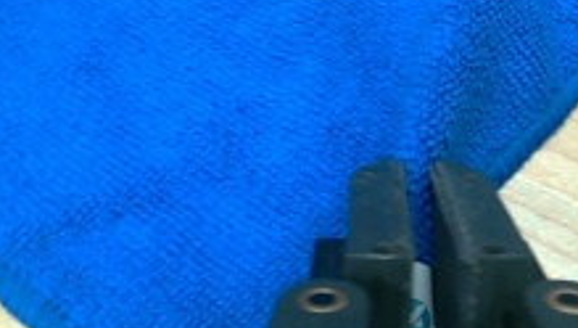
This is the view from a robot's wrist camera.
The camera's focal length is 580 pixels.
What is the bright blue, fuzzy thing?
A cloth towel
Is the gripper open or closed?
Nearly closed
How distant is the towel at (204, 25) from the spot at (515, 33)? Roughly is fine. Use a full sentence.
A straight line from the spot at (515, 33) to the towel at (204, 25) would be 3 in long.
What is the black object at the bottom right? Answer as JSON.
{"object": "robot gripper"}
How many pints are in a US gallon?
There are 8 pints in a US gallon.
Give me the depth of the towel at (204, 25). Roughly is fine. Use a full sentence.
In this image, the depth of the towel at (204, 25) is roughly 5 in.
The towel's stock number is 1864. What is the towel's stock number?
1864
